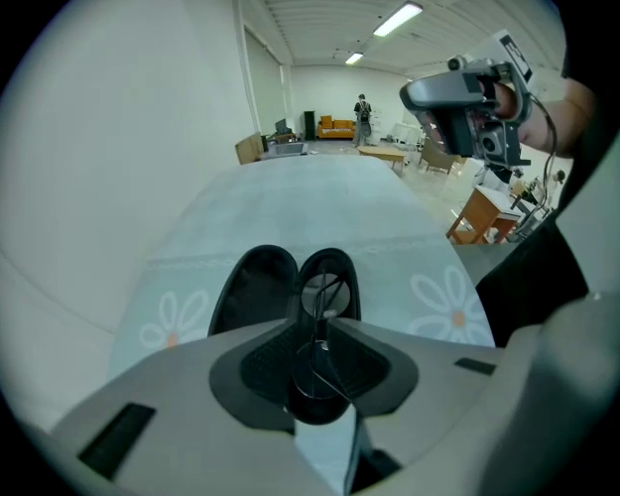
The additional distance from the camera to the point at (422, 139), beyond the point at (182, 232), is 2692 mm.
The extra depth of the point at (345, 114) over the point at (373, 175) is 3293 mm.
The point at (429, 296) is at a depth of 152 mm.
